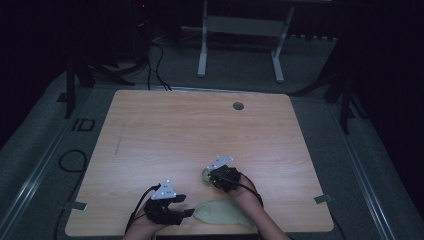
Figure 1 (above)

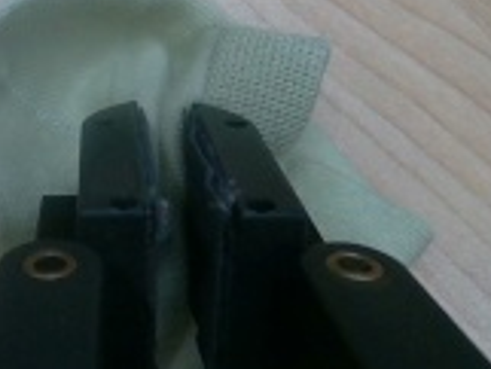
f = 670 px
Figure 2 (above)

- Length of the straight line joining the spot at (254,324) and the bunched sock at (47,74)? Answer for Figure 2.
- 5.1 cm
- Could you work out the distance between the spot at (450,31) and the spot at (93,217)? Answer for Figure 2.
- 9.9 cm
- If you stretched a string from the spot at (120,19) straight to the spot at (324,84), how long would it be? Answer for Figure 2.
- 4.4 cm
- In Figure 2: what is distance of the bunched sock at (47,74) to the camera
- 10.1 cm
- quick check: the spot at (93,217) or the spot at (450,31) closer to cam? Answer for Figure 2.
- The spot at (93,217)
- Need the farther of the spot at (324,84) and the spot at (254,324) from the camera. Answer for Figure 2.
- The spot at (324,84)
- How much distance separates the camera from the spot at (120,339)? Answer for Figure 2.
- 7.5 cm
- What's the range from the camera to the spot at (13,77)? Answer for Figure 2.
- 9.8 cm
